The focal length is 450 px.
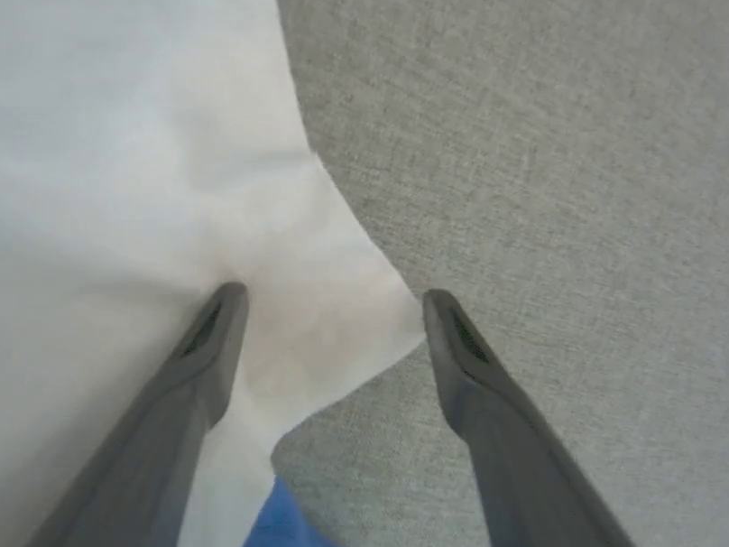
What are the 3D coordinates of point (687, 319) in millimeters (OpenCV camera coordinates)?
(106, 15, 156)

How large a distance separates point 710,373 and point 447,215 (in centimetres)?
12.7

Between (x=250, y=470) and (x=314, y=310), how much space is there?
40 millimetres

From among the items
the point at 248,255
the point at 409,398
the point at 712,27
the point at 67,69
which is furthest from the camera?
the point at 712,27

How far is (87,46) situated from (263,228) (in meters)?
0.05

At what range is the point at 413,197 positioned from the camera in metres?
0.11

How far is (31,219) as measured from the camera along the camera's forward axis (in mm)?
74

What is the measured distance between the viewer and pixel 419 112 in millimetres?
103

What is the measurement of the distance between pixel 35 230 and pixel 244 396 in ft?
0.18

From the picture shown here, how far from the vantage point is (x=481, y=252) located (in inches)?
4.60

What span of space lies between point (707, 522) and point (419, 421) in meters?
0.16

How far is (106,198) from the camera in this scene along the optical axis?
0.256 ft

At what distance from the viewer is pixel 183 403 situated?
0.07 metres

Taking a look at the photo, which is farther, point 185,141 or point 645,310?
point 645,310

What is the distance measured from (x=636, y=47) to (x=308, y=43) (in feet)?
0.31

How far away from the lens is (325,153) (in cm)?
9.6

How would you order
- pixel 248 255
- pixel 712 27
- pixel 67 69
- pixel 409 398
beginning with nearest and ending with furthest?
pixel 67 69
pixel 248 255
pixel 409 398
pixel 712 27

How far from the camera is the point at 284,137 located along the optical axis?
0.299 feet

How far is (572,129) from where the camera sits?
122 millimetres

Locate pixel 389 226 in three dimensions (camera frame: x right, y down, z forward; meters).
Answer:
(0.006, -0.011, 0.105)

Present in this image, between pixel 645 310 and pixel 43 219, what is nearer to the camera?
pixel 43 219

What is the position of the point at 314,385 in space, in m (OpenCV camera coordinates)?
(-0.012, 0.026, 0.105)

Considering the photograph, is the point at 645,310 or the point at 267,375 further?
the point at 645,310
